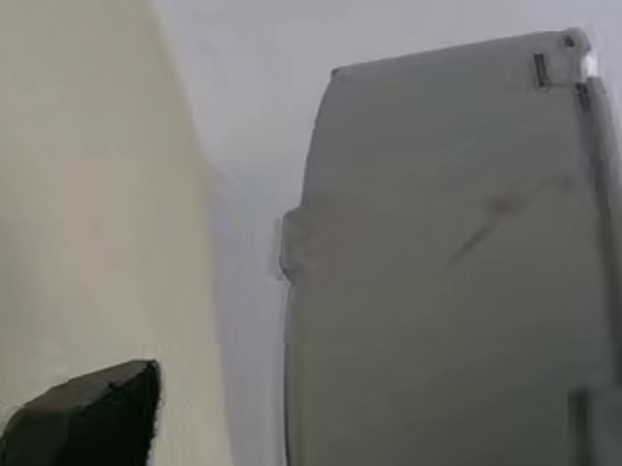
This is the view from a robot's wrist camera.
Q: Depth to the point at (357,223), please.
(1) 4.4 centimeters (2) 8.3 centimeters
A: (2) 8.3 centimeters
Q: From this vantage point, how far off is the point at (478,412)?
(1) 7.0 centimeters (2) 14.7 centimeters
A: (1) 7.0 centimeters
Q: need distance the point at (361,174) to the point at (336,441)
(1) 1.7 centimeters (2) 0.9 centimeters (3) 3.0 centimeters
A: (3) 3.0 centimeters
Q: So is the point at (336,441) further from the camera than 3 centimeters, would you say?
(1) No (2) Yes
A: (2) Yes
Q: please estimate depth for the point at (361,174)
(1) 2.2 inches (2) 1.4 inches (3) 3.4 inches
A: (3) 3.4 inches
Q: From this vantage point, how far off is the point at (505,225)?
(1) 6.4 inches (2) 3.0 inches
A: (2) 3.0 inches
